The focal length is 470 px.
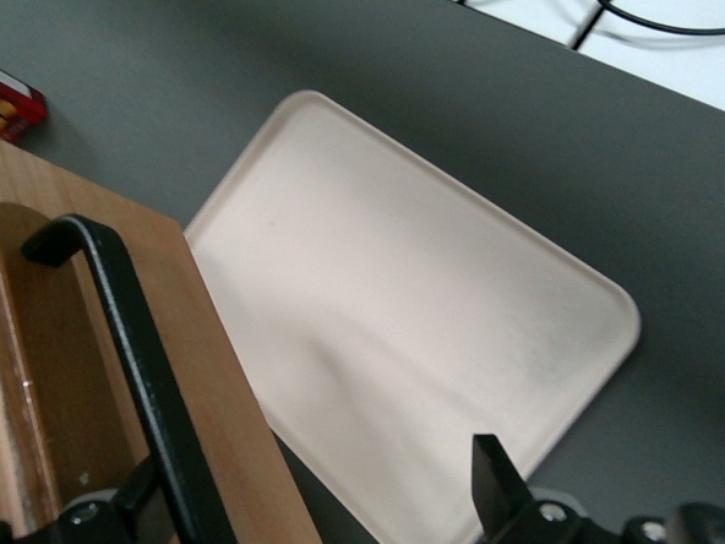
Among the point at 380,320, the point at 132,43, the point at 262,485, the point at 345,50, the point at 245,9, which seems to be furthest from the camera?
the point at 132,43

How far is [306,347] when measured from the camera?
16.92 inches

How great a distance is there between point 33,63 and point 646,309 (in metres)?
0.775

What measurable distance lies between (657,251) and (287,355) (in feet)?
1.041

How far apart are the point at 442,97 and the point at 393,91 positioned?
0.049 metres

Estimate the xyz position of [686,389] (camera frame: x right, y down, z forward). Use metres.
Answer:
(0.233, 0.084, 0.337)

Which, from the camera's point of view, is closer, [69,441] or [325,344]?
[69,441]

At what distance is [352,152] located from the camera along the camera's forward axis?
0.457 m

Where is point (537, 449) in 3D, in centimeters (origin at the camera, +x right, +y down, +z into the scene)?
(13.3, 13.5, 35.7)

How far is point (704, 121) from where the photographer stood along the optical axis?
370 millimetres

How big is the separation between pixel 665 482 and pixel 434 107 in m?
0.354

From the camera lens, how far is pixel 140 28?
0.580 meters

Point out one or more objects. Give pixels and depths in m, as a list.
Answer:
- handle (143, 379): 0.128 m
- tray (424, 342): 0.400 m

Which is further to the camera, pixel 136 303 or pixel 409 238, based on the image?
pixel 409 238

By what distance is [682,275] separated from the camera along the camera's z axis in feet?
1.158

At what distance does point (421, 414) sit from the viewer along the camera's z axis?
38.7 cm

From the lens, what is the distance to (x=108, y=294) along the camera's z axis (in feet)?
0.461

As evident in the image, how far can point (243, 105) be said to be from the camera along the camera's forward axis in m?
0.508
